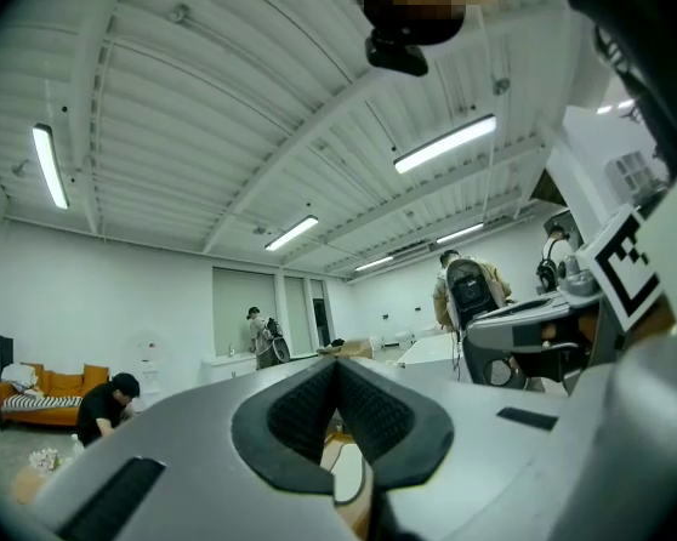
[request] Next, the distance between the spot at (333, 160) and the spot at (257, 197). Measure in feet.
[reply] 3.5 feet
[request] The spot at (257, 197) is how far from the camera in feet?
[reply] 7.1 feet
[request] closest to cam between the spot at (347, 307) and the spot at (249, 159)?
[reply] the spot at (249, 159)
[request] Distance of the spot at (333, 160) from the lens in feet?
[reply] 6.1 feet
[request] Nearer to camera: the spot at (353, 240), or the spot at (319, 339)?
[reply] the spot at (353, 240)
